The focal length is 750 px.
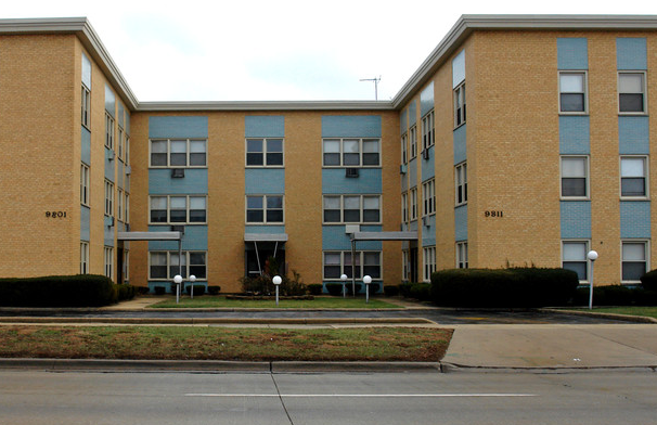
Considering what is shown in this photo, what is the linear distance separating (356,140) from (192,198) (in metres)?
9.55

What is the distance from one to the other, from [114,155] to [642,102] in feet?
74.9

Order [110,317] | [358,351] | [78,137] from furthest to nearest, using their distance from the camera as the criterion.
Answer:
[78,137], [110,317], [358,351]

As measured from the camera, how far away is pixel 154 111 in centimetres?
4048

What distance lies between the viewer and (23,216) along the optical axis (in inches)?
1085

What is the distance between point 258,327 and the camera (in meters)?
18.1

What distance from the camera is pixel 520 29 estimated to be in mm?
29549

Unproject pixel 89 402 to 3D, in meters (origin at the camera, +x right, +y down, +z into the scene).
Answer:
(-2.98, 2.38, 9.00)

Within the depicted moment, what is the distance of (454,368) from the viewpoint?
517 inches

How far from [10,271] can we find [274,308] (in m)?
10.3

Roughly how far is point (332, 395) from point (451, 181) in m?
22.7

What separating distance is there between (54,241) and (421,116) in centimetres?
1843

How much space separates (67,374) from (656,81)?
2638 centimetres

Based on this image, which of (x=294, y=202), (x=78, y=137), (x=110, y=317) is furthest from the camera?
(x=294, y=202)

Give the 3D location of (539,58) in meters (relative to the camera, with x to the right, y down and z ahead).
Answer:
(7.96, -5.89, 29.82)

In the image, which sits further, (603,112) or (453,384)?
(603,112)

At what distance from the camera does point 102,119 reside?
32610 millimetres

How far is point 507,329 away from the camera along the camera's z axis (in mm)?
18523

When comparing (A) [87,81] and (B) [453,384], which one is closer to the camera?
(B) [453,384]

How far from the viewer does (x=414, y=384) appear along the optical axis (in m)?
11.4

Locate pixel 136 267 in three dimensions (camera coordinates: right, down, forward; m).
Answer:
(-10.48, 2.98, 39.67)

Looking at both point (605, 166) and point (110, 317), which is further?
point (605, 166)

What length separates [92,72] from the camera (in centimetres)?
3089
